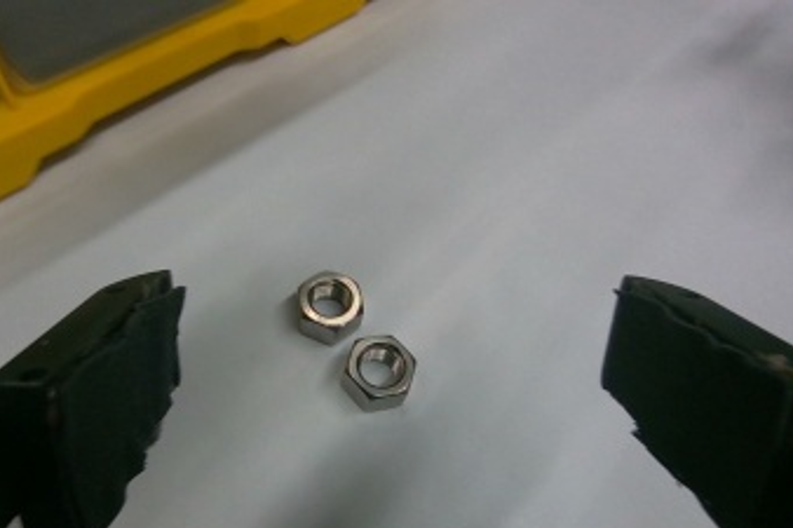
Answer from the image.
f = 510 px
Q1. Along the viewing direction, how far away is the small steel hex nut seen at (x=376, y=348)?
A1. Approx. 16.7 centimetres.

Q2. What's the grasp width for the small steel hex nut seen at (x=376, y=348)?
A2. Approx. 2.0 centimetres.

